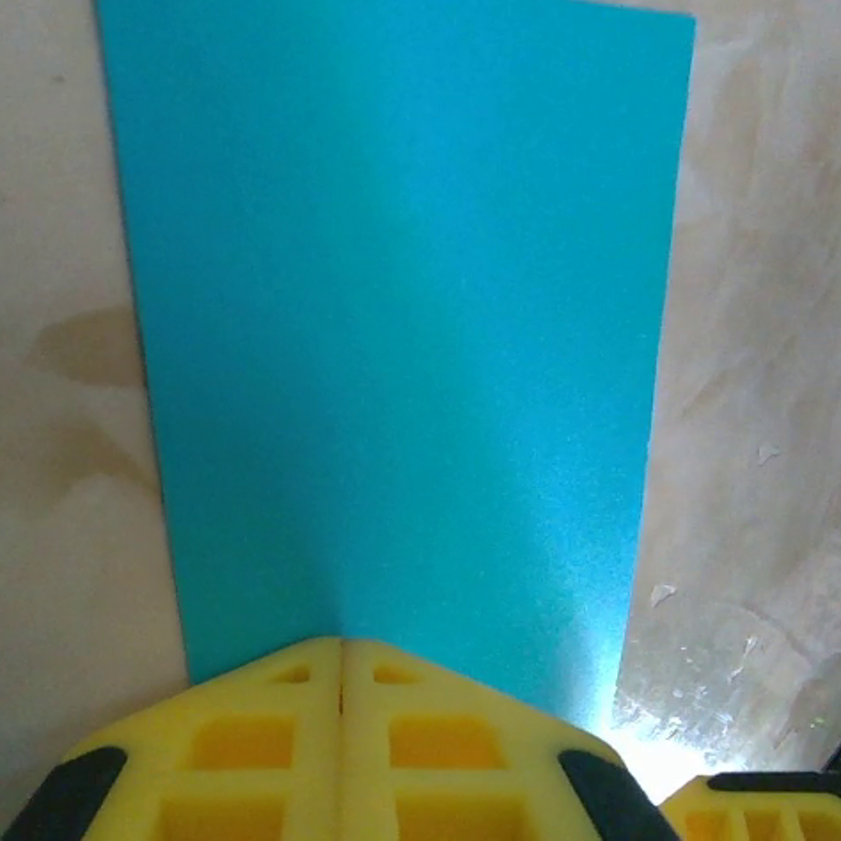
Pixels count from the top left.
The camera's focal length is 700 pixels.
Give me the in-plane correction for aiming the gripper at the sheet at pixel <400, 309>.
7 millimeters right / 46 millimeters up.
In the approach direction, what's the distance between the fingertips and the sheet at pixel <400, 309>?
About 14 millimeters.
